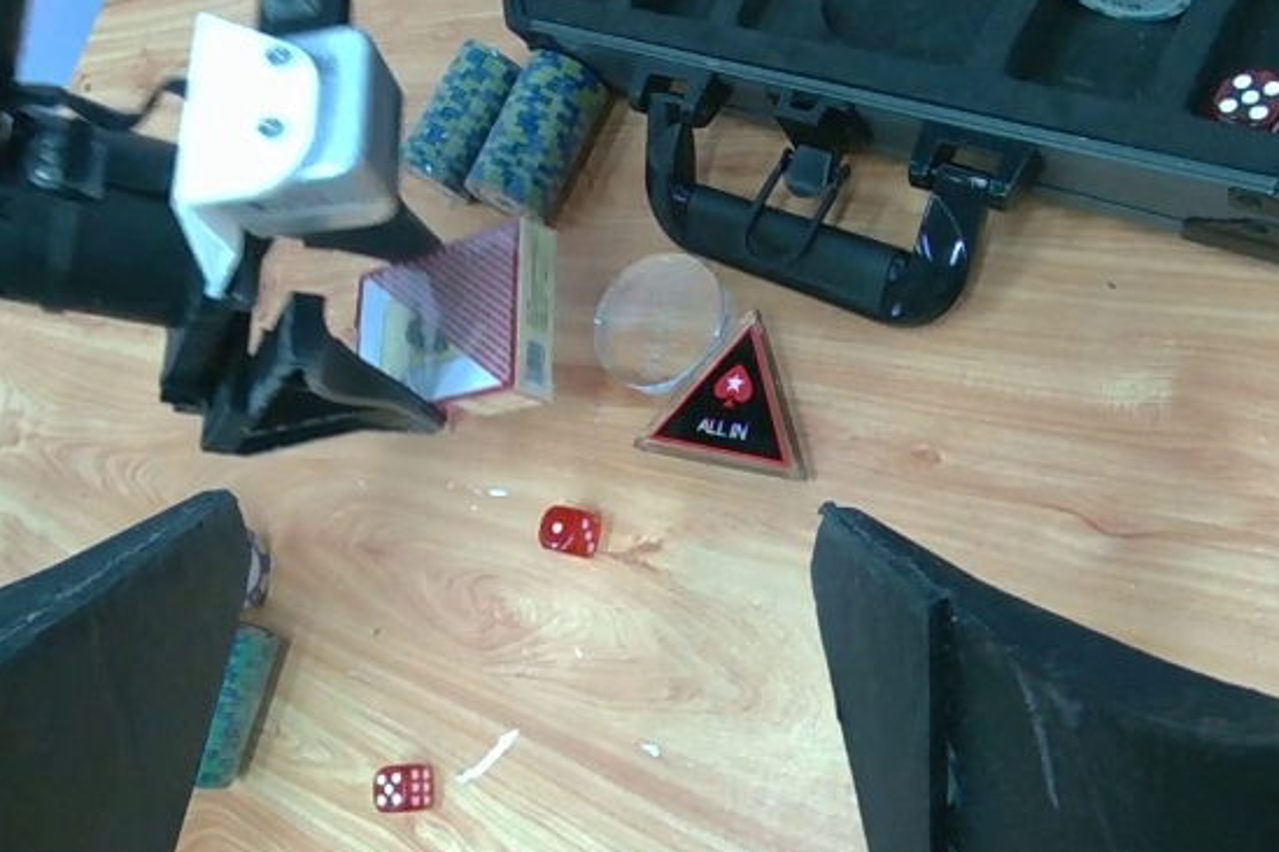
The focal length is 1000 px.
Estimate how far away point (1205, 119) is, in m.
0.27
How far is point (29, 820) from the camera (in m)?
0.09
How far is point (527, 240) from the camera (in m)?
0.36
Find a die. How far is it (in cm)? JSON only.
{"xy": [1256, 94], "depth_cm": 27.0}
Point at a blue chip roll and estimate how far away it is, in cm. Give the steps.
Location: (469, 98)
Edge pixels: (431, 182), (487, 44)
Size in pixels = sqrt((487 - 431)**2 + (182 - 44)**2) = 149 px
Physical size ~ 6.9 cm
Depth = focal length * physical size / size in pixels = 1000 * 6.9 / 149 = 46.3 cm
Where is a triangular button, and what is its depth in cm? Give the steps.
Location: (723, 424)
Edge pixels: (721, 463), (751, 312)
Size in pixels = sqrt((751 - 721)**2 + (463 - 312)**2) = 154 px
Physical size ~ 5.9 cm
Depth = focal length * physical size / size in pixels = 1000 * 5.9 / 154 = 38.3 cm
